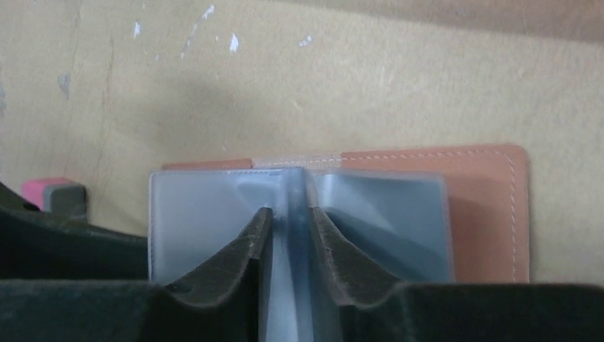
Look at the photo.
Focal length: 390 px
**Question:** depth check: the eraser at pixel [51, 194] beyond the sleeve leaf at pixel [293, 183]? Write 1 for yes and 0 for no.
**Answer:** 1

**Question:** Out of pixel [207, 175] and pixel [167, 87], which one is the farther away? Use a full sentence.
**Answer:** Of pixel [207, 175] and pixel [167, 87], the more distant from the viewpoint is pixel [167, 87].

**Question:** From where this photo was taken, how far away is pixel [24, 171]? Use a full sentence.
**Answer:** From the viewpoint of this photo, pixel [24, 171] is 30.0 centimetres away.

